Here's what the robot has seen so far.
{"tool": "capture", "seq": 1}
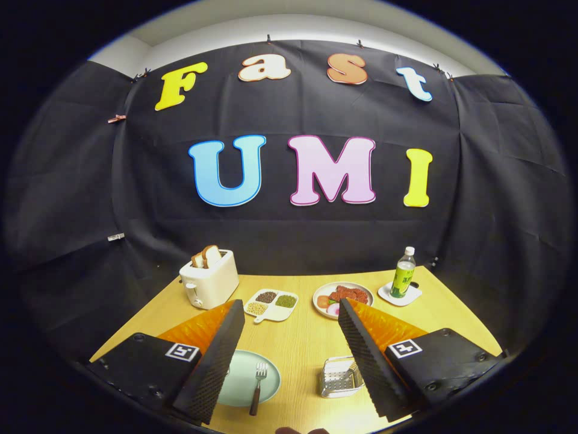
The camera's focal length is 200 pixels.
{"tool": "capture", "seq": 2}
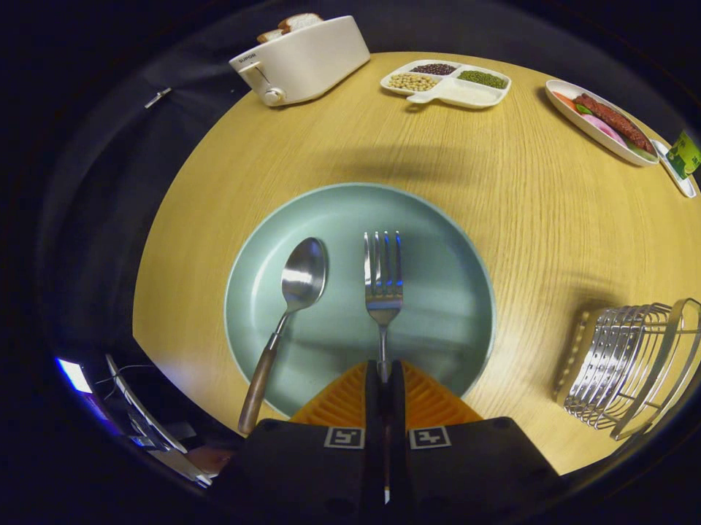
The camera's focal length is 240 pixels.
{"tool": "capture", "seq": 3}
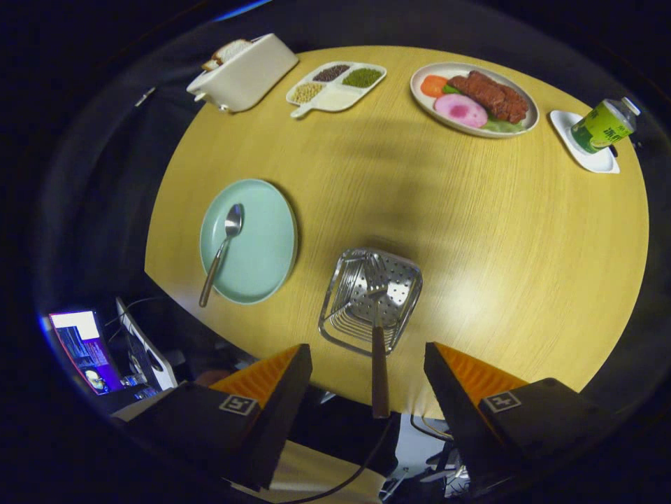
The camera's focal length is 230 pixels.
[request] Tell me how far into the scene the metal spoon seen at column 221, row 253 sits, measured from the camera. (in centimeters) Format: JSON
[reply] {"answer_cm": 35.5}
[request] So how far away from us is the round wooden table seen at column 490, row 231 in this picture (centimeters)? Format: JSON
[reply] {"answer_cm": 22.5}
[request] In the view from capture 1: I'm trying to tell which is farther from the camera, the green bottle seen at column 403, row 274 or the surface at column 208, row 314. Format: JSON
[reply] {"answer": "green bottle seen at column 403, row 274"}
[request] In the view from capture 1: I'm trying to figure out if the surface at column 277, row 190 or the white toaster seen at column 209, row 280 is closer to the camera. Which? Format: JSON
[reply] {"answer": "white toaster seen at column 209, row 280"}
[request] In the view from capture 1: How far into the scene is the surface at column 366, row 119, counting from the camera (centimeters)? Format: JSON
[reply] {"answer_cm": 67.7}
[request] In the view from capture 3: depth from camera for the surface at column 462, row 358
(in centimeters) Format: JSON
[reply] {"answer_cm": 10.2}
